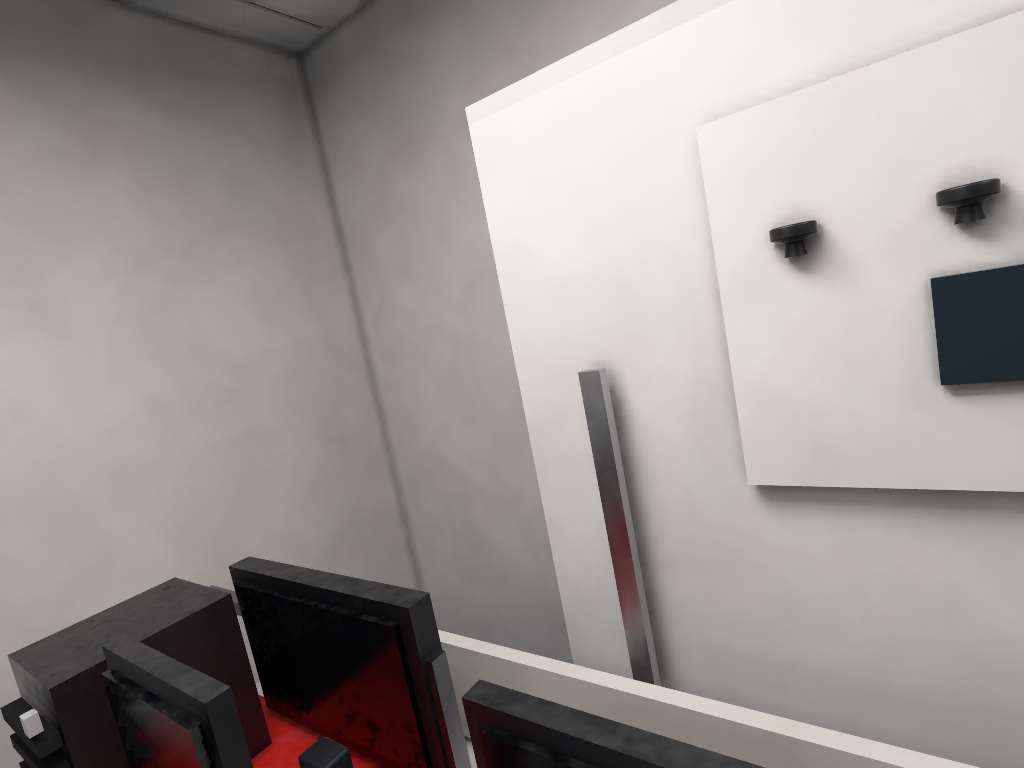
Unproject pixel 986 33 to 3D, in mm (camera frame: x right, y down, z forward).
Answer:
(627, -463, 736)

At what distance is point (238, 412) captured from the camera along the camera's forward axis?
7.550ft

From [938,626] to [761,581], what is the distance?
0.279 m

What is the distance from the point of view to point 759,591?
3.631 feet

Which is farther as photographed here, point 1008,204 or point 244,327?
point 244,327

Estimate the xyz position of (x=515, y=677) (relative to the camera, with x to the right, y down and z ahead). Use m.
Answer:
(0.008, 0.694, 1.317)

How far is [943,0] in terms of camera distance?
774 mm

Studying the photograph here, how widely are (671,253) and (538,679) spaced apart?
980 mm

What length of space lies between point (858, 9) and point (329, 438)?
2417mm

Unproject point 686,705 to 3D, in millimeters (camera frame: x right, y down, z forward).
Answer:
(335, 618, 1070)

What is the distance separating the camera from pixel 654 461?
3.862ft

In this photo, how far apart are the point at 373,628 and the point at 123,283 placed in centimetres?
164.7

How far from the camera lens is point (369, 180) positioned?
8.472 ft

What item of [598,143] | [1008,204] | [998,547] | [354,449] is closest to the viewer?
[1008,204]

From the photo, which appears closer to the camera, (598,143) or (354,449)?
(598,143)

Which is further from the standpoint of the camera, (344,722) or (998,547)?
(344,722)

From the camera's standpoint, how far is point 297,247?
2583 millimetres

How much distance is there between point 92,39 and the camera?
1990mm

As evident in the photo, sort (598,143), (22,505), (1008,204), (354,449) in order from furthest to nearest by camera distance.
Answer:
1. (354,449)
2. (22,505)
3. (598,143)
4. (1008,204)

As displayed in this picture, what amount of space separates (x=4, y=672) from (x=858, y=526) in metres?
2.327

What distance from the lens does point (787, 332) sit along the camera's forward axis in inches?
37.40

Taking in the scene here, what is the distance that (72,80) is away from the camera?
1.932 metres

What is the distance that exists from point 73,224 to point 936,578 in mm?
2561
